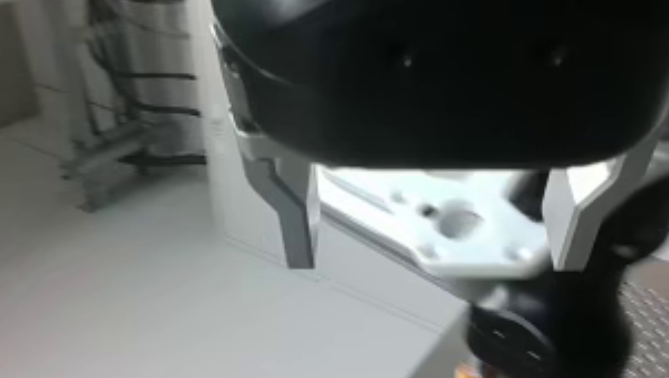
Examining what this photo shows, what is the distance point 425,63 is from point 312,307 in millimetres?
1697

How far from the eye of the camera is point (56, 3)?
5.965 feet

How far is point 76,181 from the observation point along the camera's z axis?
2.050 metres

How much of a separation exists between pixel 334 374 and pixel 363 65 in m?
1.522

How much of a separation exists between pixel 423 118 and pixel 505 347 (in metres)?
0.223

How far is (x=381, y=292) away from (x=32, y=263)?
3.139ft

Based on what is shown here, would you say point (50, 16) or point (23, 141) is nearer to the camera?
point (50, 16)

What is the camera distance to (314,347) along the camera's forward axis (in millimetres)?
1617

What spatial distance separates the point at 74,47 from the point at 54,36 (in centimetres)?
5.6

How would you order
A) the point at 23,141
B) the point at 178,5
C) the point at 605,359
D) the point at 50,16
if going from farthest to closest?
1. the point at 23,141
2. the point at 178,5
3. the point at 50,16
4. the point at 605,359

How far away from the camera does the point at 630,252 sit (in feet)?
0.886

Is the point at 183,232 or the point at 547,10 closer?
the point at 547,10

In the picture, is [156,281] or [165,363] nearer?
[165,363]

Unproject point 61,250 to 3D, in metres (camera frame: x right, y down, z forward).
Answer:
(-0.765, 0.173, 1.958)

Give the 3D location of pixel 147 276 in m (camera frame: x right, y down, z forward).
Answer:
(-0.500, 0.237, 1.853)

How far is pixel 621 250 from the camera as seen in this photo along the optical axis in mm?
269

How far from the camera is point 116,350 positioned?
1.607m

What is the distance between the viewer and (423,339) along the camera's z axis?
1.642 meters

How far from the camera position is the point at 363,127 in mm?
90

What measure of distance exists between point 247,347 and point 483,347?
54.36 inches

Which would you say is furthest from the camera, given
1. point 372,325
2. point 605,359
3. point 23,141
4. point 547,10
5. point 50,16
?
point 23,141

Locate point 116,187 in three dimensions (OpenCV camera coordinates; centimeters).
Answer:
(-71.1, -0.3, 227.7)

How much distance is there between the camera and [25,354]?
1596 millimetres
